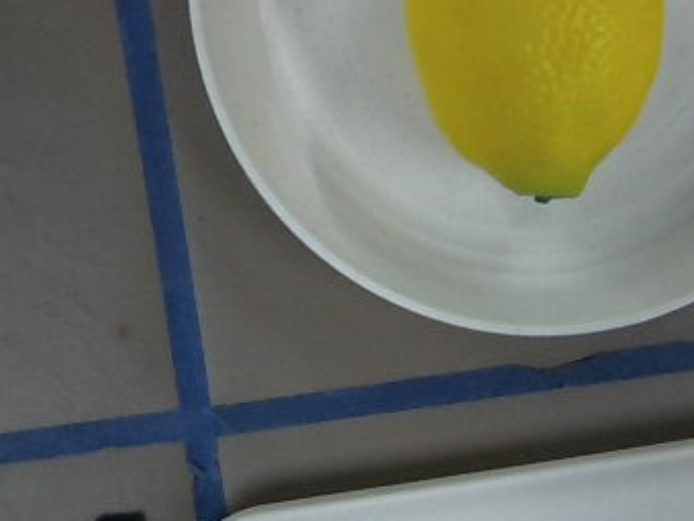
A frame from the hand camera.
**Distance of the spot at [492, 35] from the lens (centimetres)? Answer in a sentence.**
The spot at [492, 35] sits 22.2 cm from the camera.

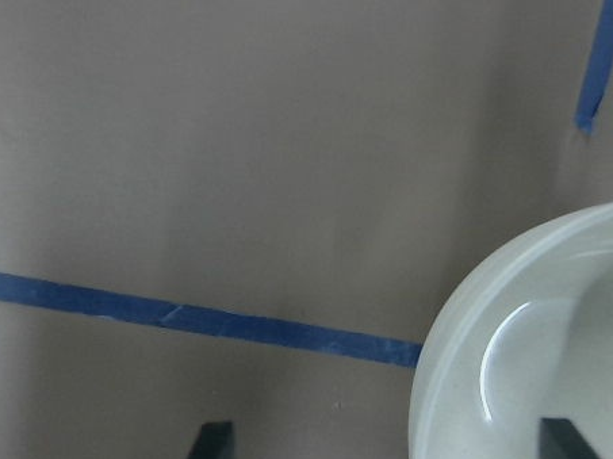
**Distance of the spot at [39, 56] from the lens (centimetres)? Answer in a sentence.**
The spot at [39, 56] sits 21.5 cm from the camera.

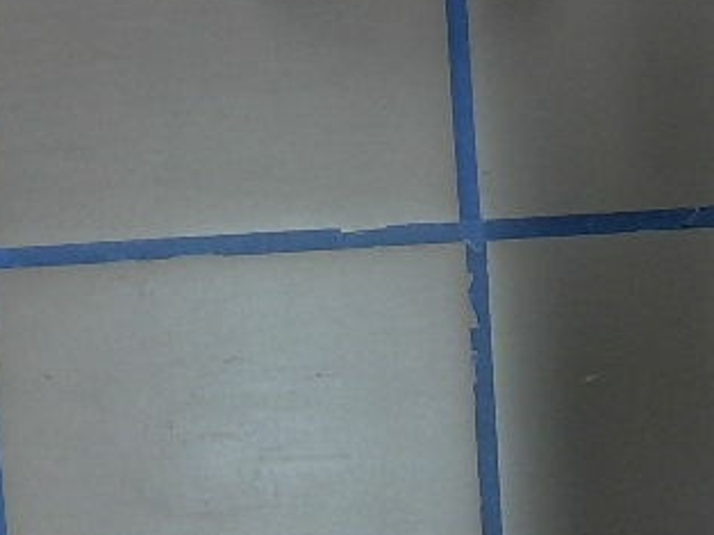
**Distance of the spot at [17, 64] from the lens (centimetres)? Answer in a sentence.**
The spot at [17, 64] sits 51.4 cm from the camera.

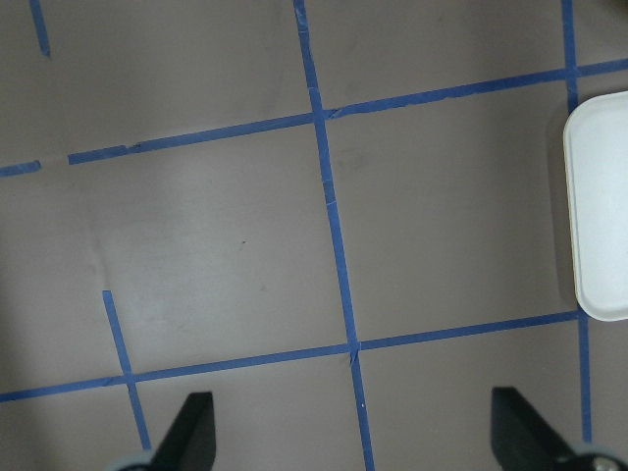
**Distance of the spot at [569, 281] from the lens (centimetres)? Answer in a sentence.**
The spot at [569, 281] sits 46.2 cm from the camera.

